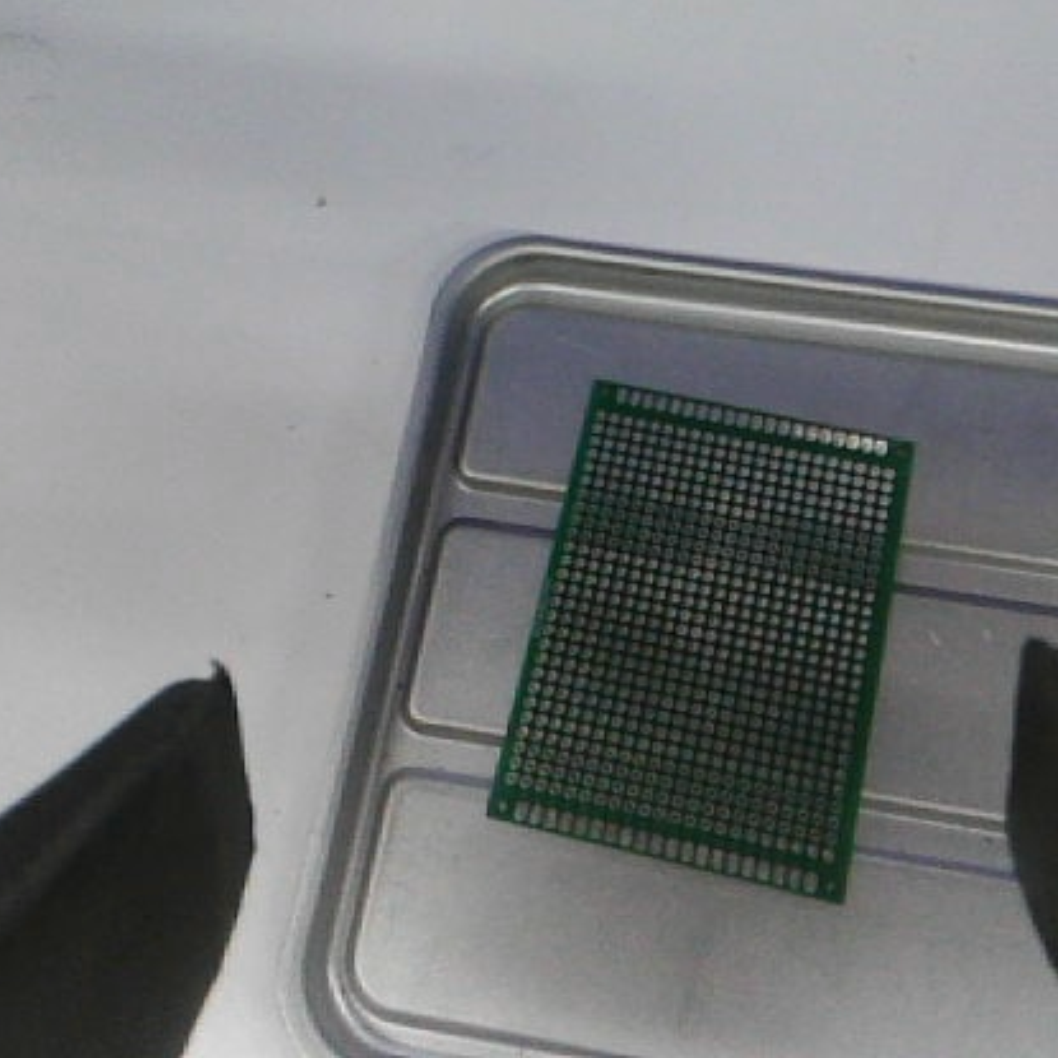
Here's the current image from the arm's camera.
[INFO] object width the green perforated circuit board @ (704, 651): 6.0 cm
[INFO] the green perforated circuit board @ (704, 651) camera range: 22.0 cm
